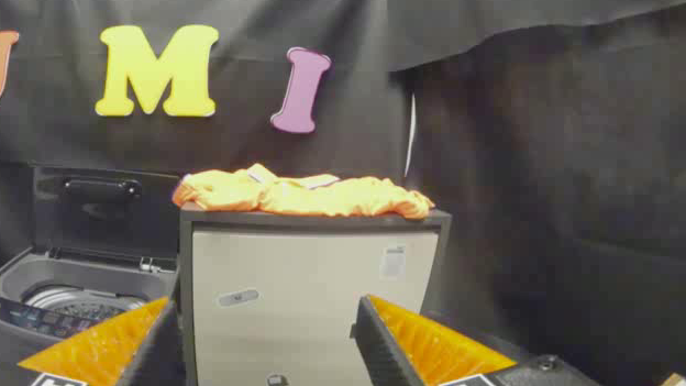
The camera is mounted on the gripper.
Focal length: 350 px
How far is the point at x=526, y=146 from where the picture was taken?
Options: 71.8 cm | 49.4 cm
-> 71.8 cm
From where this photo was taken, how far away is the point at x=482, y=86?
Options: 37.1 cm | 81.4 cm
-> 81.4 cm
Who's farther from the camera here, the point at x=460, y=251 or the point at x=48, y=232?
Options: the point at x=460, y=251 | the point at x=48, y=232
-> the point at x=460, y=251
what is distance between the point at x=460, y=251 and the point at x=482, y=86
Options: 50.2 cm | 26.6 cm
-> 50.2 cm
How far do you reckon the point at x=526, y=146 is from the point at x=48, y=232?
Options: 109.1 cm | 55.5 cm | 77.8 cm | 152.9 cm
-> 109.1 cm
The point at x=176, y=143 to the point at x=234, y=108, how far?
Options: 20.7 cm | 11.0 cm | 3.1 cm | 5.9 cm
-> 20.7 cm
